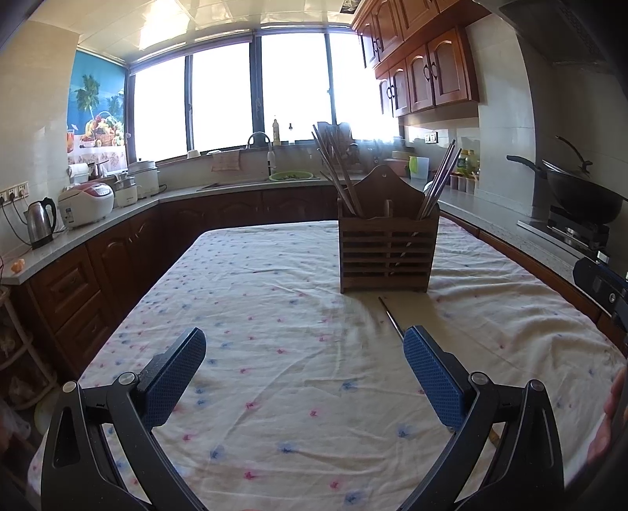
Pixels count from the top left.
Measured from the camera, the farther of the spot at pixel (100, 211) and the spot at pixel (381, 383) is the spot at pixel (100, 211).
The 3D distance between the spot at pixel (316, 114) and the spot at pixel (381, 383) comes to 2.17 m.
Looking through the camera, the spot at pixel (166, 136) is about 1.83 m away.
Measured from the camera, the spot at pixel (447, 86) is 0.82 m away.
The picture puts the spot at pixel (316, 114) at a depth of 1.87 m.
Along the camera's viewing axis, the spot at pixel (167, 87) is 1.63 m out.
